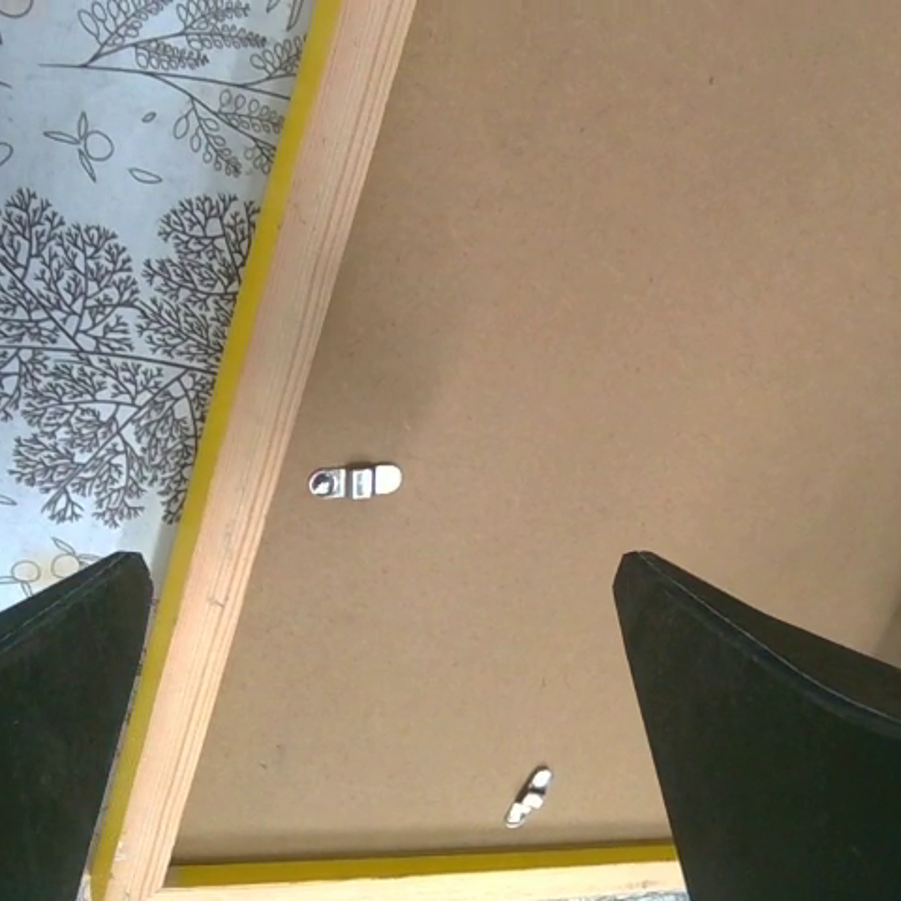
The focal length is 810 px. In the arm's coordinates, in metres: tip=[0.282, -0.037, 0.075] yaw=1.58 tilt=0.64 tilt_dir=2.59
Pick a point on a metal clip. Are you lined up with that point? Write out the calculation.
Metal clip: pixel (359, 481)
Going straight down, the gripper lands at: (299, 459)
Error right in the image ~ 0.015 m
Error up in the image ~ -0.007 m
Image right, in the arm's axes = (cos(yaw), sin(yaw)) = (cos(1.58), sin(1.58)) = (-0.009, 1.000)
Image up, in the arm's axes = (-sin(yaw), cos(yaw)) = (-1.000, -0.009)
Move = error right * image right + error up * image up = 0.015 * (-0.009, 1.000) + (-0.007) * (-1.000, -0.009) = (0.007, 0.015) m
Goal = tip + move = (0.282, -0.037) + (0.007, 0.015) = (0.289, -0.022) m
Distance to move = sqrt(0.007**2 + 0.015**2) = 0.017 m
Lined up (within 0.02 m)? 0.017 < 0.02, so yes
